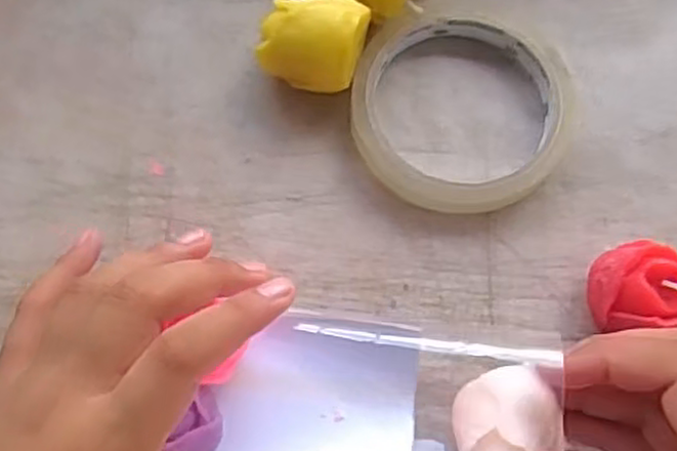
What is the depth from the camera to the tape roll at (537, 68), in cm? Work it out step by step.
Edges: (349, 113), (575, 114)
True size across the line of sight ≈ 9.5 cm
Size in the image = √((575 − 349)² + (114 − 113)²) = 226 px
Focal length ≈ 730 px
Distance = focal length × true size / size in the image = 730 × 9.5 / 226 = 30.7 cm
